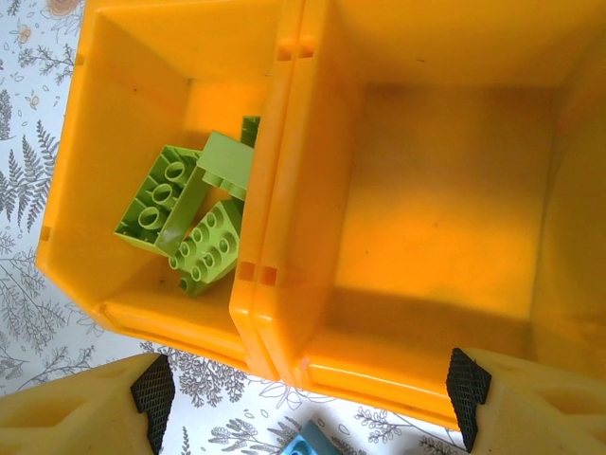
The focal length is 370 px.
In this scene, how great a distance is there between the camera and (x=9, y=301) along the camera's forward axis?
295 mm

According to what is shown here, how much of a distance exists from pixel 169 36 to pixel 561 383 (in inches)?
8.63

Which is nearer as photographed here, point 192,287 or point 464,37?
point 464,37

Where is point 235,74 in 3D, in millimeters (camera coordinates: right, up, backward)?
(-44, 95, -229)

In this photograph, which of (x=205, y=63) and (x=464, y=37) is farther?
(x=205, y=63)

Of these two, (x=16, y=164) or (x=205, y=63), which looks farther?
(x=16, y=164)

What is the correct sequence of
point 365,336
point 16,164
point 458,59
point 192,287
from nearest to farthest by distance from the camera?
1. point 458,59
2. point 365,336
3. point 192,287
4. point 16,164

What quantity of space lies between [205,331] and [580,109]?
0.667 feet

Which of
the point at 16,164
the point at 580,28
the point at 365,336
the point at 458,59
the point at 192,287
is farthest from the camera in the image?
the point at 16,164

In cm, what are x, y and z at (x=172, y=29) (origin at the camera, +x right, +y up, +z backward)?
(-6.9, 10.2, -18.9)

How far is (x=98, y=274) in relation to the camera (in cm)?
20.6

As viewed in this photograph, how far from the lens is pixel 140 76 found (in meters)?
0.212

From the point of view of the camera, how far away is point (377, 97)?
209mm

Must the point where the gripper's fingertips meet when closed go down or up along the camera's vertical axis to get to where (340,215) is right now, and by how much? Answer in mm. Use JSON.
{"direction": "up", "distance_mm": 42}

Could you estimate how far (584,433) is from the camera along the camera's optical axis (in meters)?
0.056

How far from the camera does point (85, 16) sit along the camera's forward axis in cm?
18.4

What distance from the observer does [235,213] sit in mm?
198

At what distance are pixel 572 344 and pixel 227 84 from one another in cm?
23.2

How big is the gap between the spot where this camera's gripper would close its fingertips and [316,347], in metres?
0.080

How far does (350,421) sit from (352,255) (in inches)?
3.56

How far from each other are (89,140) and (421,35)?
169mm

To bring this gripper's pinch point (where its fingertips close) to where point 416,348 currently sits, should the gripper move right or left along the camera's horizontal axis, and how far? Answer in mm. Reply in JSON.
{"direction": "right", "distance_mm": 55}

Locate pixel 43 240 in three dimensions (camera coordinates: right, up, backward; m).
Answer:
(-0.130, -0.006, -0.181)

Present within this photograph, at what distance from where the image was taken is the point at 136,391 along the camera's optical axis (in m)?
0.075

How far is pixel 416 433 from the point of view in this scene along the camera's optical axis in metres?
0.190

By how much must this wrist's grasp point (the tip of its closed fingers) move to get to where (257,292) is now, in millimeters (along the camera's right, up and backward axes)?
(-20, 11, -47)

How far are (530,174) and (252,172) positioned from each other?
0.451 feet
